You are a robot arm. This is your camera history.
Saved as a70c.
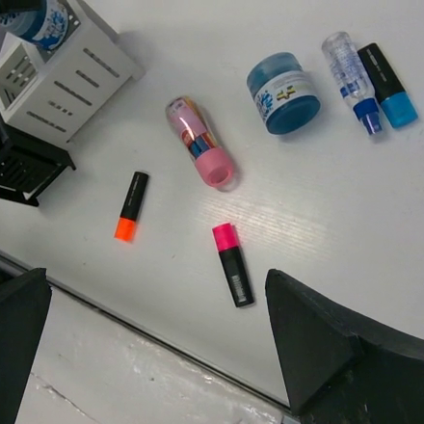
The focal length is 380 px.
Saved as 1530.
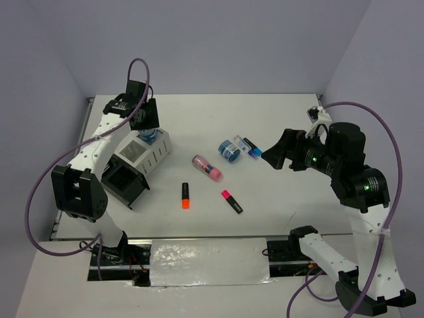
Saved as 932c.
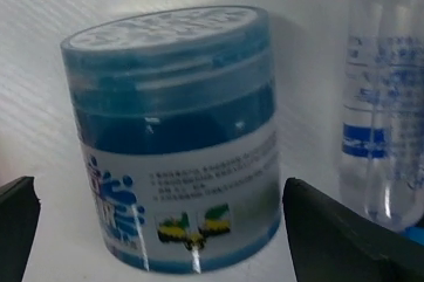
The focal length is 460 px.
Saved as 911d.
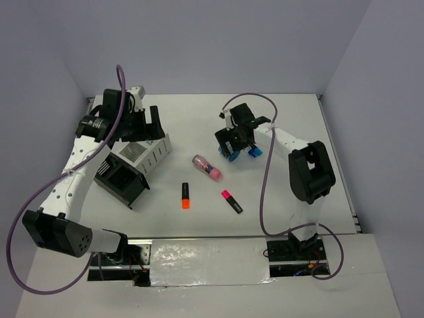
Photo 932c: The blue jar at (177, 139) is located 3.3 centimetres from the end effector's fingertips.
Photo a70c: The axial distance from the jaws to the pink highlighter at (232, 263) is 18.8 centimetres.
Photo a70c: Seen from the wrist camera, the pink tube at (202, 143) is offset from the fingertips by 4.3 centimetres to the right.
